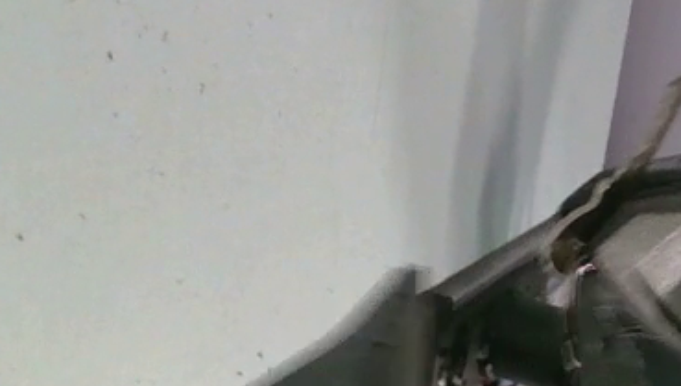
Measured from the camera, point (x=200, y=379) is 33.4 cm away.
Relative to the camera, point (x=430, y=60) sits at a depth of 42.4 cm.
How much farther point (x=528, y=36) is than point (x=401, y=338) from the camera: 42.1 cm.
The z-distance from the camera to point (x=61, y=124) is 25.4 cm.
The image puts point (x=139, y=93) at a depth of 27.3 cm.
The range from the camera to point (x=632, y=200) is 13.8 cm.
